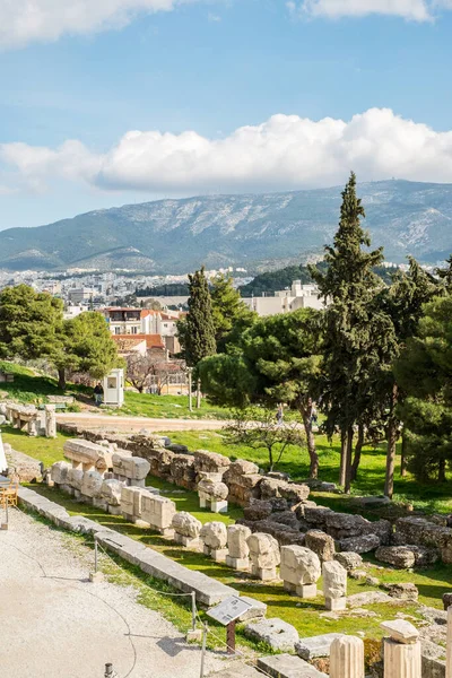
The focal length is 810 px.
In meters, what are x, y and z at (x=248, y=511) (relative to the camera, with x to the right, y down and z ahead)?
(0.58, 4.53, 21.41)

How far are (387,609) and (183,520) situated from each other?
16.9ft

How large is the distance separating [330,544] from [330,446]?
23781 millimetres

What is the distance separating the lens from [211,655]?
37.1 ft

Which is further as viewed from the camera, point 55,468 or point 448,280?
point 448,280

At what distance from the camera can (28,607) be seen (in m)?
13.4

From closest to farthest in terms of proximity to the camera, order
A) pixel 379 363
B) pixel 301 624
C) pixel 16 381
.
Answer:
1. pixel 301 624
2. pixel 379 363
3. pixel 16 381

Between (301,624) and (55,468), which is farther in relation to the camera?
(55,468)

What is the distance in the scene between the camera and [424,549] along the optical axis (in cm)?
1852

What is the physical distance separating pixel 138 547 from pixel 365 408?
48.3ft

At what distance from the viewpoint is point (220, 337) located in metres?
74.0

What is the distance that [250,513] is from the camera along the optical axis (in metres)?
21.3

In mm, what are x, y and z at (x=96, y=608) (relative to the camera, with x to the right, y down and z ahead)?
(-2105, 4385, 13258)

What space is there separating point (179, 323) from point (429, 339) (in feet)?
157

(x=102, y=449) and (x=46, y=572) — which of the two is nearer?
(x=46, y=572)

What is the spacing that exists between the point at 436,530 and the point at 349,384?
33.6 ft

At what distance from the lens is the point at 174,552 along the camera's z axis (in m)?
17.2

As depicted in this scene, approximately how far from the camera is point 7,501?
19.9 metres

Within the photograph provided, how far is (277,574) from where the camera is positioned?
16125 mm

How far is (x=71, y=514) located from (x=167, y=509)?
309cm

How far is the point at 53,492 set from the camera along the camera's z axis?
2345cm

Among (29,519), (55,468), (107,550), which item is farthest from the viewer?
(55,468)

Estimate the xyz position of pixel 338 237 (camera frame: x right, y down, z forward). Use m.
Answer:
(4.15, -3.73, 30.05)
